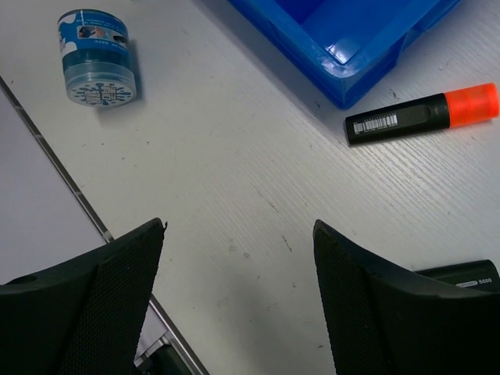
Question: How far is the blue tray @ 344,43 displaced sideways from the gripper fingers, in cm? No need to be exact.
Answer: 9 cm to the right to line up with the blue tray @ 344,43.

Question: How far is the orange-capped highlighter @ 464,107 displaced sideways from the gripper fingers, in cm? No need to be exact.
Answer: 16 cm to the right to line up with the orange-capped highlighter @ 464,107.

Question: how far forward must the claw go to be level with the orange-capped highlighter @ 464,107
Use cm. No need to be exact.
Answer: I'd say 11 cm.

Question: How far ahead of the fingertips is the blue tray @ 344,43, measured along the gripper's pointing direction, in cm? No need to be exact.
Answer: It's 18 cm.

